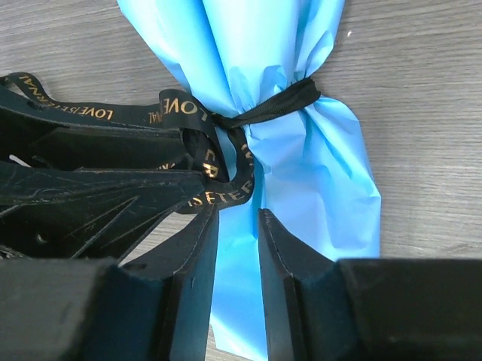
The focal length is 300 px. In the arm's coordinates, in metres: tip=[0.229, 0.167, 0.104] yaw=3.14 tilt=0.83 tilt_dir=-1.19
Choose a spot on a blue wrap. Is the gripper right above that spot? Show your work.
Blue wrap: pixel (235, 52)
Where the gripper would land: (262, 201)
Error right in the picture ≈ -0.007 m
Error up in the picture ≈ 0.084 m
Picture right, in the arm's axes = (cos(yaw), sin(yaw)) = (cos(3.14), sin(3.14)) = (-1.000, 0.002)
Picture up, in the arm's axes = (-sin(yaw), cos(yaw)) = (-0.002, -1.000)
Move = error right × picture right + error up × picture up = -0.007 × (-1.000, 0.002) + 0.084 × (-0.002, -1.000) = (0.007, -0.084) m
Goal = tip + move = (0.229, 0.167) + (0.007, -0.084) = (0.236, 0.083) m
Distance to move = √(0.007² + (-0.084)²) = 0.084 m
Lined up (within 0.02 m)? 0.084 ≥ 0.02, so no
